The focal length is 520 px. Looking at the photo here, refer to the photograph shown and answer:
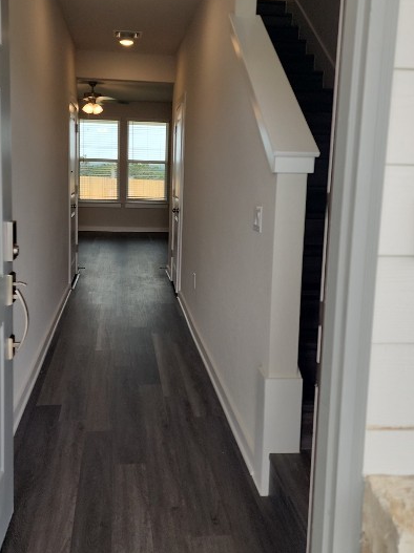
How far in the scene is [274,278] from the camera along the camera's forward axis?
214 centimetres

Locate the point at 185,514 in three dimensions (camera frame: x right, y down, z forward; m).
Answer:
(-0.09, 0.94, 2.14)

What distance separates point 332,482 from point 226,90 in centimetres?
247

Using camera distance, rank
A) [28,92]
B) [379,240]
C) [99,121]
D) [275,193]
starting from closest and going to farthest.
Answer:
[379,240]
[275,193]
[28,92]
[99,121]

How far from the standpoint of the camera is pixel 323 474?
46.6 inches

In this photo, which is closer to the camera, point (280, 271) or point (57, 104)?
point (280, 271)

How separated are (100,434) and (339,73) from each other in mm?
2215

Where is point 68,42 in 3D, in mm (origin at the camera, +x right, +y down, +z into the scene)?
(-1377, -2337, 4939)

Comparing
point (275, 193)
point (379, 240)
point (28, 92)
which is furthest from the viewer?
point (28, 92)

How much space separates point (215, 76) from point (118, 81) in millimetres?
3112

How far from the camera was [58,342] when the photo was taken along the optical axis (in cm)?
399

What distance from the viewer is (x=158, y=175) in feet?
35.3

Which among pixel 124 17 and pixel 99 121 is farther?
pixel 99 121

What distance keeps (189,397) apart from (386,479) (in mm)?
2154

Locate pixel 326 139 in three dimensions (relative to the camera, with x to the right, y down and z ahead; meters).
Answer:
(0.81, -0.94, 3.50)

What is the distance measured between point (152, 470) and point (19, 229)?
1.39m

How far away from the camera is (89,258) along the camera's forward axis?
7.83m

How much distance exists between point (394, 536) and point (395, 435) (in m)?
0.20

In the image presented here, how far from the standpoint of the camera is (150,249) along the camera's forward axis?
351 inches

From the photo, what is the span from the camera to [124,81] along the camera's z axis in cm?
609

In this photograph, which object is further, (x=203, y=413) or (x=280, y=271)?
(x=203, y=413)

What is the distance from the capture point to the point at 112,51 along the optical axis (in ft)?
19.4

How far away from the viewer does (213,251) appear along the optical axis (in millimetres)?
3485
